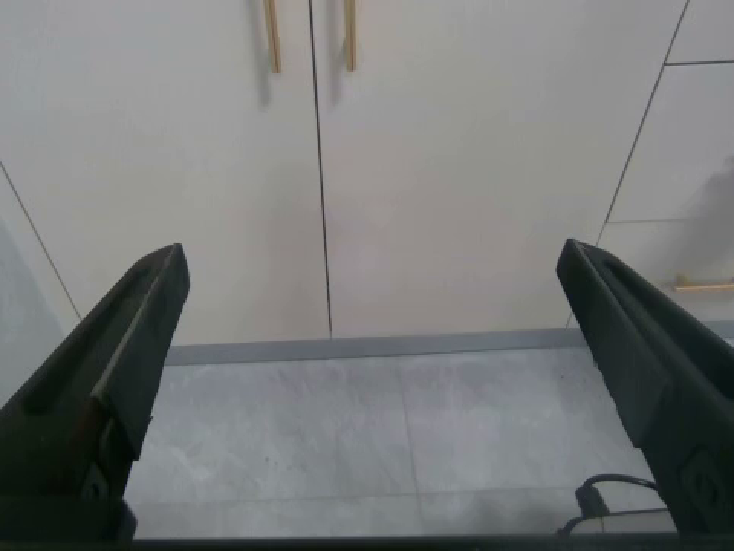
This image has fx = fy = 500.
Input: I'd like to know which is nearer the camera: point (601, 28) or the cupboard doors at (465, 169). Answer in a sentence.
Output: In this photo, of point (601, 28) and the cupboard doors at (465, 169), the one closer to the camera is point (601, 28).
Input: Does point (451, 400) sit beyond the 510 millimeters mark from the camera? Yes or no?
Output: yes
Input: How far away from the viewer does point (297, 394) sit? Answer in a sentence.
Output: Relative to the camera, point (297, 394) sits at a depth of 934 millimeters.
